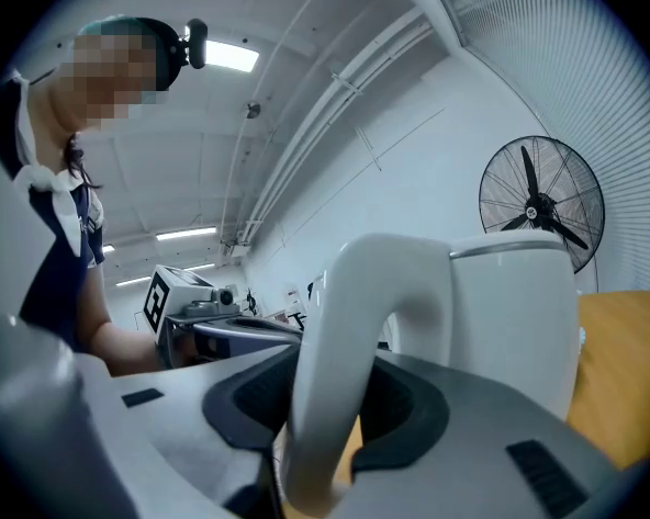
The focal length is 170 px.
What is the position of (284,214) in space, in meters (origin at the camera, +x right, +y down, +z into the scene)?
(-0.816, -0.912, 3.251)

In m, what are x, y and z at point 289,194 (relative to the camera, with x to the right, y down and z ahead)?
(-0.691, -1.246, 3.033)

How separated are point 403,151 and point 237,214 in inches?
157.38

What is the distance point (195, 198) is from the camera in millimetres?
2987

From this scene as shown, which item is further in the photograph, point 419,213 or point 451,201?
point 419,213

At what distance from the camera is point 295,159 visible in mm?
2012

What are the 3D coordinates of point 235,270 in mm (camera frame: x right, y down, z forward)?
(-3198, 393, 5526)

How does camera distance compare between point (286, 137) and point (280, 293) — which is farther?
point (280, 293)

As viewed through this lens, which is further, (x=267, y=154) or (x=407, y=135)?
(x=267, y=154)

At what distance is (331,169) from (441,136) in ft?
4.763

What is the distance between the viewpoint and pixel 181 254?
14.457 feet

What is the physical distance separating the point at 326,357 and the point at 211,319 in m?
0.153

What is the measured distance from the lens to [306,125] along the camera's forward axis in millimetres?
1550

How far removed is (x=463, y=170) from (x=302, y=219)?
2375mm

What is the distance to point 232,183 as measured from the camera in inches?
122.10

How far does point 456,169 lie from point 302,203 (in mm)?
2275

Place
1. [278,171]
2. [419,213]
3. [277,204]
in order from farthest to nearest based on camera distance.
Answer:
[277,204] → [278,171] → [419,213]

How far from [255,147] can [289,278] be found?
8.667 ft

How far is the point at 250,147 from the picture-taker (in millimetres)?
2522

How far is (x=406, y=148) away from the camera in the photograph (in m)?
1.372

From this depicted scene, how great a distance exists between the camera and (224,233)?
168.27 inches

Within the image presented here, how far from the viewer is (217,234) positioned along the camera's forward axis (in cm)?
437.0

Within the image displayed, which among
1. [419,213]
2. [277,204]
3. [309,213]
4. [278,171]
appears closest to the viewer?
[419,213]
